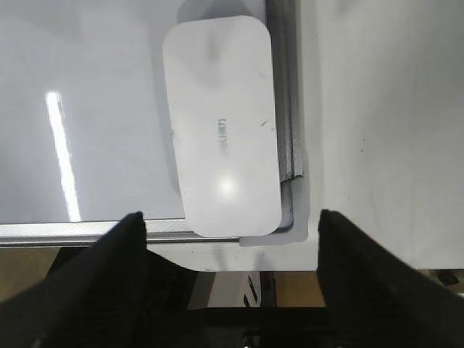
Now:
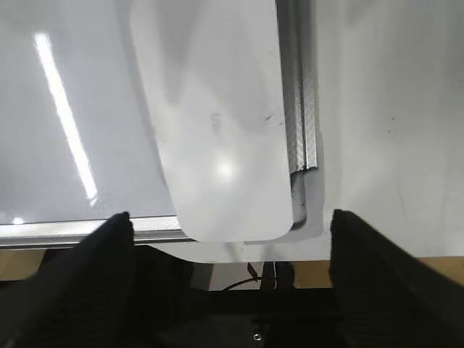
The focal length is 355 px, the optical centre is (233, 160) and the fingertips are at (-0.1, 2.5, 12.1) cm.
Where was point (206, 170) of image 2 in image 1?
[211, 170]
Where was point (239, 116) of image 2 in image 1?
[240, 122]
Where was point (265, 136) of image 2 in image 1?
[260, 139]
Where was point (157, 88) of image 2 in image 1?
[177, 95]
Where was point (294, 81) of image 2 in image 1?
[284, 106]
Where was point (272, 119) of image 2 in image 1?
[266, 125]
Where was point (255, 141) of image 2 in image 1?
[252, 144]
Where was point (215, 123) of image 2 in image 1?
[221, 127]
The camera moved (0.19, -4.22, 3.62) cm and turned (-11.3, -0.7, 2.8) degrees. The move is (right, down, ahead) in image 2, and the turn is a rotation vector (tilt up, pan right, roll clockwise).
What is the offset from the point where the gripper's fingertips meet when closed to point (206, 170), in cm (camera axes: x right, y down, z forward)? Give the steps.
Same point in image 1: (211, 170)
Lens distortion: small
Without the rotation = (211, 170) rotated by (11.3, 0.7, -2.8) degrees = (214, 100)
Parallax in y = 100 - 170 = -70 px
Pixels from centre = 100 - 160 = -60 px
Depth = (focal length * move down - pixels from centre * move ahead) / parallax = (355 * (-4.22) - (-60) * 3.62) / (-70) = (-1498.1 - (-217.2)) / (-70) = -1280.9 / (-70) = 18.3 cm
Right of the camera = (x - centre x) * depth / focal length = (206 - 233) * 18.3 / 355 = -1.4 cm
Down from the camera = (y - centre y) * depth / focal length = (170 - 160) * 18.3 / 355 = 0.5 cm
From the fingertips = (right, down, depth) - fingertips = (-1.4, 0.5, 18.3) - (-0.1, 2.5, 12.1) = (-1.3, -2.0, 6.2) cm
Would closing now pinch that exact spot? no
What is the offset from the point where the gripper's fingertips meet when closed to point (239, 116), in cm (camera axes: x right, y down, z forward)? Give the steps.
Same point in image 1: (240, 122)
Lens distortion: small
Without the rotation = (240, 122) rotated by (11.3, 0.7, -2.8) degrees = (241, 48)
Parallax in y = 48 - 116 = -68 px
Pixels from centre = 48 - 160 = -112 px
Depth = (focal length * move down - pixels from centre * move ahead) / parallax = (355 * (-4.22) - (-112) * 3.62) / (-68) = (-1498.1 - (-405.44)) / (-68) = -1092.66 / (-68) = 16.1 cm
Right of the camera = (x - centre x) * depth / focal length = (239 - 233) * 16.1 / 355 = 0.3 cm
Down from the camera = (y - centre y) * depth / focal length = (116 - 160) * 16.1 / 355 = -2.0 cm
From the fingertips = (right, down, depth) - fingertips = (0.3, -2.0, 16.1) - (-0.1, 2.5, 12.1) = (0.4, -4.5, 4.0) cm
Would closing now pinch that exact spot? no
